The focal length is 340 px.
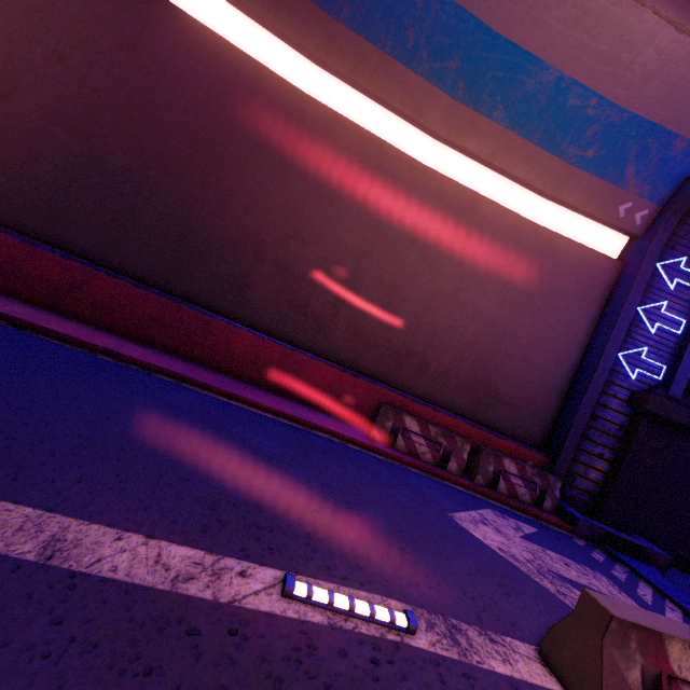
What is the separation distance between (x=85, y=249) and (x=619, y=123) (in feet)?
45.5

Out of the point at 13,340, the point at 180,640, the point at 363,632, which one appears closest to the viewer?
the point at 180,640

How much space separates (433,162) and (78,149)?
9.18 m

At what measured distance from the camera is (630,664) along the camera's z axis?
2.92m

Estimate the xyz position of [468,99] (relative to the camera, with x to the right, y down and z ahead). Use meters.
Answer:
(3.34, -6.64, 9.34)

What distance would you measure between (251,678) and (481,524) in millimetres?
5399

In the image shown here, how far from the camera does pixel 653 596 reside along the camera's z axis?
641 cm

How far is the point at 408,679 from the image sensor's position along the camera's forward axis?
245cm

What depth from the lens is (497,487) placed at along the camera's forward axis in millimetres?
8672

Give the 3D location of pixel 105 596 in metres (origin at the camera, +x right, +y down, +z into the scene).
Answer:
(-1.47, 1.55, 2.12)

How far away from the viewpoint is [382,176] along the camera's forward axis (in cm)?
979

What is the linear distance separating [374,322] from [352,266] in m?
1.73

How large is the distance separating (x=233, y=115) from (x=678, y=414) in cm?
1417

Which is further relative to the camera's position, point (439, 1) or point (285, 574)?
point (439, 1)

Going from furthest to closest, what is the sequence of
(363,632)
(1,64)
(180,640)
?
(1,64)
(363,632)
(180,640)

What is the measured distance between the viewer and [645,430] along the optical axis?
9.65 meters

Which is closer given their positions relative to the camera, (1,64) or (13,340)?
(13,340)

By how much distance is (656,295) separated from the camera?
1005 cm

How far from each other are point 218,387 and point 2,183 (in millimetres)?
6500

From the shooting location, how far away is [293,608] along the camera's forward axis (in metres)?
2.64

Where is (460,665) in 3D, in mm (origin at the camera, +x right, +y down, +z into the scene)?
(936, 2591, 2787)

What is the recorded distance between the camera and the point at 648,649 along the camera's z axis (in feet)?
9.80

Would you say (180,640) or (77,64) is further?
(77,64)
